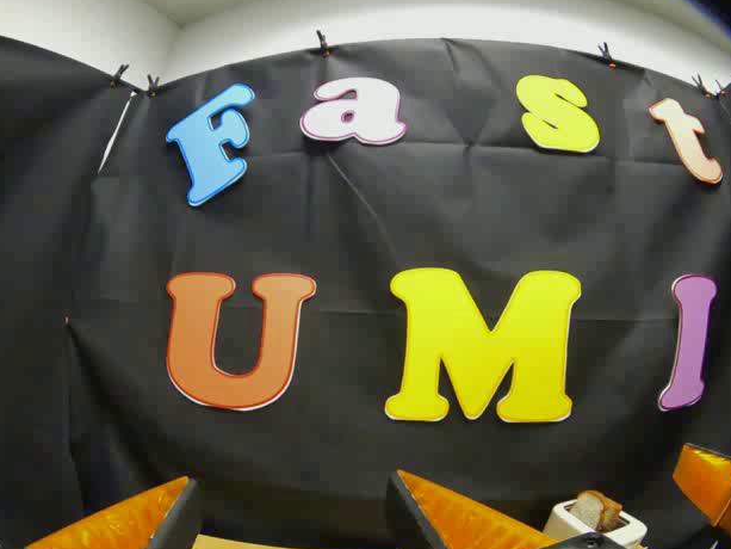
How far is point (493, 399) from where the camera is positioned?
1.832ft

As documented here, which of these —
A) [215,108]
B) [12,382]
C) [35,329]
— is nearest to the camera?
[12,382]

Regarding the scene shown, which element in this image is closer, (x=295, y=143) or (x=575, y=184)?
(x=575, y=184)

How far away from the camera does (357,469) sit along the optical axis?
0.55 m

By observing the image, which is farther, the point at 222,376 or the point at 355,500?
the point at 222,376

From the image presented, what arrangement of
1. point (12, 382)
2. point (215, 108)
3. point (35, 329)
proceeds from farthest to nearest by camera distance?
point (215, 108) → point (35, 329) → point (12, 382)

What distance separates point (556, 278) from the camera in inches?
23.06

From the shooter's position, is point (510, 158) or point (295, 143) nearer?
point (510, 158)

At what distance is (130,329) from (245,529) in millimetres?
530

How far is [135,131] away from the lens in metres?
0.84

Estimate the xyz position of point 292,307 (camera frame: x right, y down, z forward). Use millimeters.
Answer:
(-130, 66, 665)

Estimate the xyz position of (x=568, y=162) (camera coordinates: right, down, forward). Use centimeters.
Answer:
(40.7, -25.9, 64.2)

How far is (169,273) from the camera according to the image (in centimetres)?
72.7

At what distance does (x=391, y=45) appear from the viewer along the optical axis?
781 mm

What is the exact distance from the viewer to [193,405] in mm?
613

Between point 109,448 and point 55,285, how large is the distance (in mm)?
442

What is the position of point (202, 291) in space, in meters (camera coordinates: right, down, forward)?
(-0.323, 0.034, 0.700)

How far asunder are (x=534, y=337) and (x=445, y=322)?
154mm

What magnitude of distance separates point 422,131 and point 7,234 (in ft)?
2.98

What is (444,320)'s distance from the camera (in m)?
0.60

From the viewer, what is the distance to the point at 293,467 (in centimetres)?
56.2

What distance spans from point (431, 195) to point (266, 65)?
61.2 cm

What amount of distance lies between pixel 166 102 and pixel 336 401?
99.1cm
